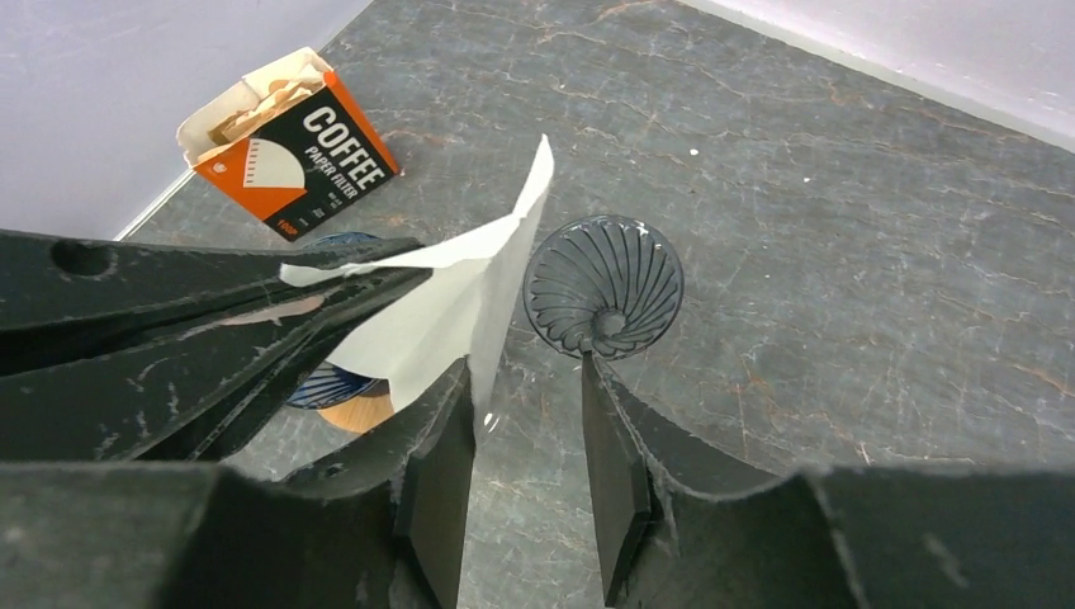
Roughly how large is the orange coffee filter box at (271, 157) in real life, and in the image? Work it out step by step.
Actual size ≈ 13.8 cm
Edges: (222, 191), (353, 102)
Apparent size = √((353 − 222)² + (191 − 102)²) = 158 px
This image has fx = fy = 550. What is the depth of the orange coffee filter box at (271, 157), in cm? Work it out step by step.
Distance = focal length × actual size ÷ apparent size = 550 × 13.8 ÷ 158 = 48.0 cm
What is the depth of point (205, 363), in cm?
10.3
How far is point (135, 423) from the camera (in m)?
0.090
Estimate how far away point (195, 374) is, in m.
0.101
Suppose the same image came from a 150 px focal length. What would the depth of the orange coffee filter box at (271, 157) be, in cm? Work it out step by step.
Distance = focal length × actual size ÷ apparent size = 150 × 13.8 ÷ 158 = 13.1 cm
